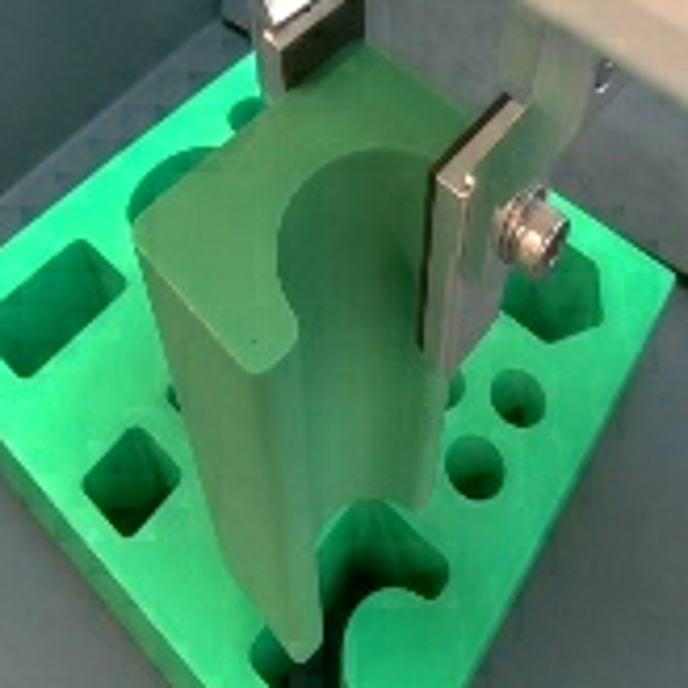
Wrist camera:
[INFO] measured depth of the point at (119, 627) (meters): 0.251
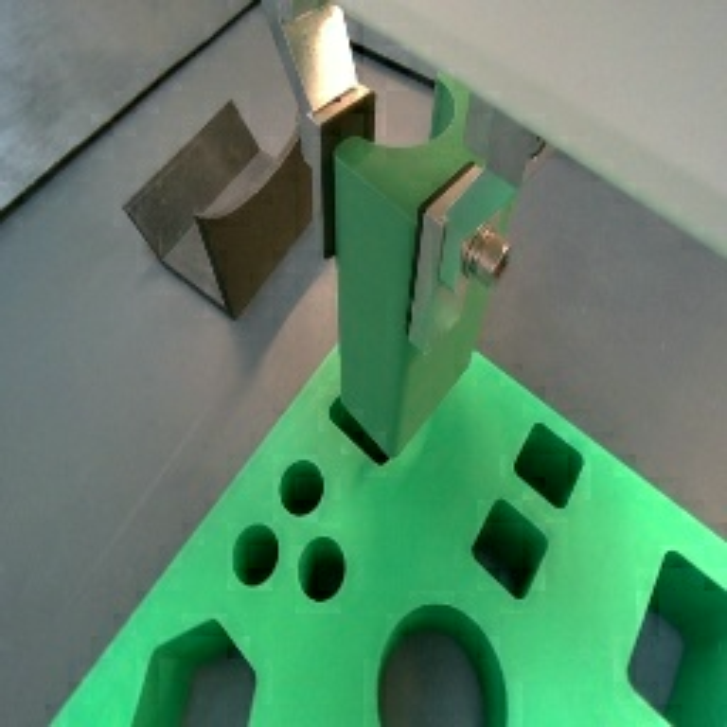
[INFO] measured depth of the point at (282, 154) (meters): 0.318
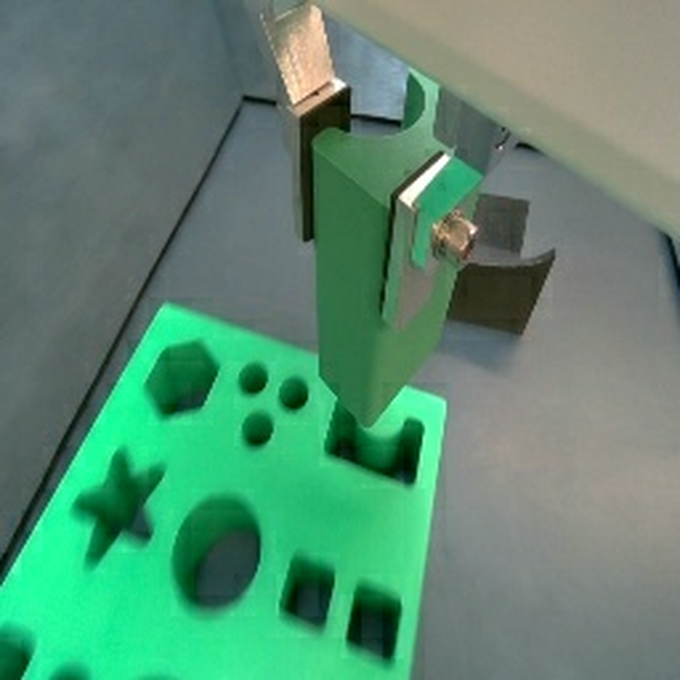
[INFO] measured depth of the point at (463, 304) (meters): 0.377
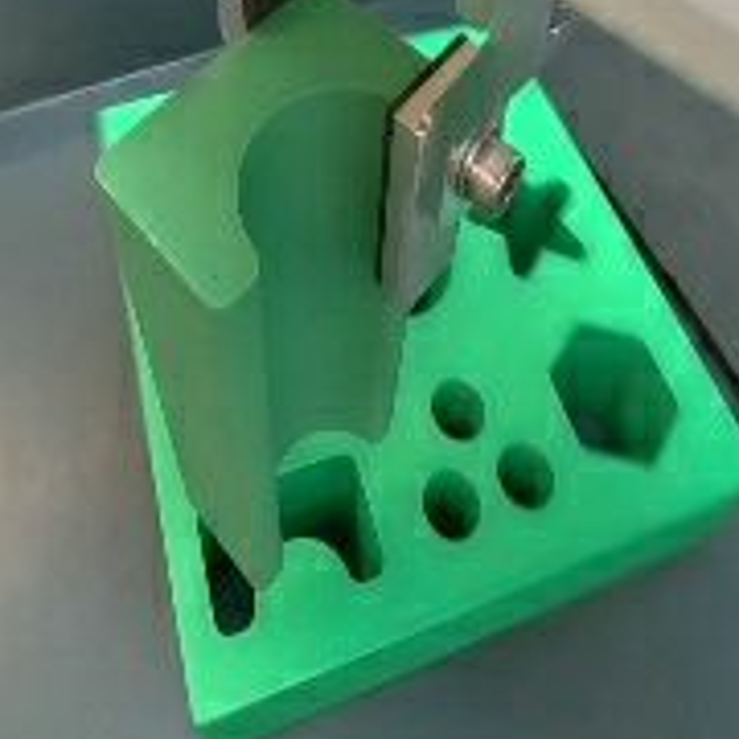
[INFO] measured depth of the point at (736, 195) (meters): 0.338
